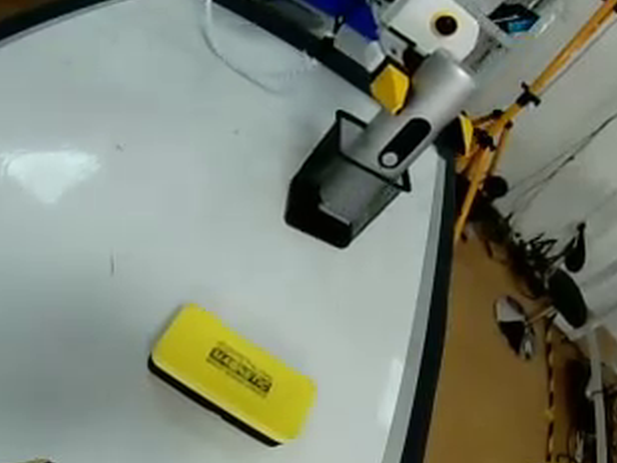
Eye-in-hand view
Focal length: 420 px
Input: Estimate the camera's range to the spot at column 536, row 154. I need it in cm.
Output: Maybe 228.3 centimetres.
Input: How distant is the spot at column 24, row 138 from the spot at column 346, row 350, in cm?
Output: It comes to 34.5 centimetres.
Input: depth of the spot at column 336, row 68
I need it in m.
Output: Roughly 0.714 metres.
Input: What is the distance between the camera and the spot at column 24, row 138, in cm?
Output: The camera is 31.1 centimetres from the spot at column 24, row 138.
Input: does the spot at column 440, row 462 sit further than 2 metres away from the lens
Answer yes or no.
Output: no
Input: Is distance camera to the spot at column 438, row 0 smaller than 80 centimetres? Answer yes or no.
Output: yes
